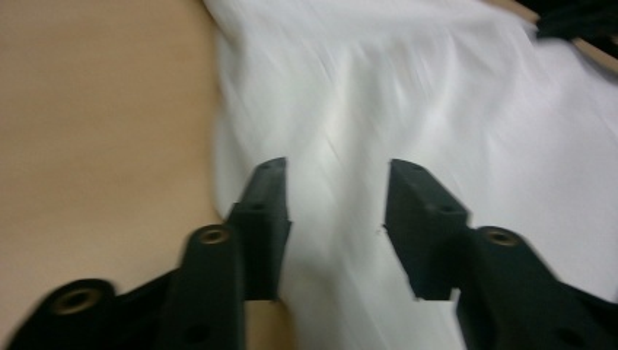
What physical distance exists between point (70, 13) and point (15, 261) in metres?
0.25

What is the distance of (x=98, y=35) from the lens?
0.28 m

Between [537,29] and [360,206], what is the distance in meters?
0.39

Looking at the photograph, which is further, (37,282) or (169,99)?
(169,99)

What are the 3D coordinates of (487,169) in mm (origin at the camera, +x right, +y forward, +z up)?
(137, 243, 4)

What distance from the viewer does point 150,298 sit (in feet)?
0.21

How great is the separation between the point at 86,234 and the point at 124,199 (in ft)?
0.09

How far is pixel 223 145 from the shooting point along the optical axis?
0.22 metres

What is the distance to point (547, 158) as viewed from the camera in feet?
0.86

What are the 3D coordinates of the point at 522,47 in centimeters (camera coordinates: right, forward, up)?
(25.2, 37.0, 15.1)

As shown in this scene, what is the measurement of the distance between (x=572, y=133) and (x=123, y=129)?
0.38m

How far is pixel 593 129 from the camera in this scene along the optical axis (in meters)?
0.29

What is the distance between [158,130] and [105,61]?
0.10 m

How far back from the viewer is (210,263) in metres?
0.06

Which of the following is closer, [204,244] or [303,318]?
[204,244]

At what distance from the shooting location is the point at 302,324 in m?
0.15

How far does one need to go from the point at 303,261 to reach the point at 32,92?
230 millimetres

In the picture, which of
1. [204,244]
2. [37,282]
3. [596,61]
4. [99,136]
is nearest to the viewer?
[204,244]

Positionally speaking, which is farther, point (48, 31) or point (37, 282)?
point (48, 31)

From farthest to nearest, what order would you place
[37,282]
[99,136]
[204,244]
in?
[99,136]
[37,282]
[204,244]

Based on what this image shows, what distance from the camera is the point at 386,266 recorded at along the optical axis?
17.3 centimetres

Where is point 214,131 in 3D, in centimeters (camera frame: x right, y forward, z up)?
(-6.8, 22.8, 3.1)

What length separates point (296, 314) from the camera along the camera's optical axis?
15.8 centimetres
